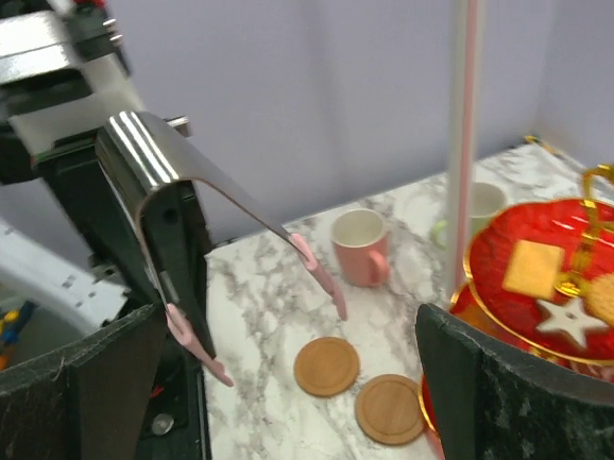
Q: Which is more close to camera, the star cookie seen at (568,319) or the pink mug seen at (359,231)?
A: The star cookie
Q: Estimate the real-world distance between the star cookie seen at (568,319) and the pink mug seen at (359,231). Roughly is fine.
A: 38cm
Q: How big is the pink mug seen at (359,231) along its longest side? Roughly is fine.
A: 12cm
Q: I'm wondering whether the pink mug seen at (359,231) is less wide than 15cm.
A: Yes
